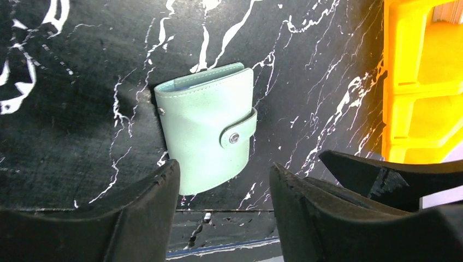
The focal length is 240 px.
- If each half of the frame held a separate inventory, which half's inventory, left or right, would be missing the orange bin near (423, 94)?
- left
- Want the orange bin near (423, 94) farther from the image centre? Push it from which side, right or left?
- left
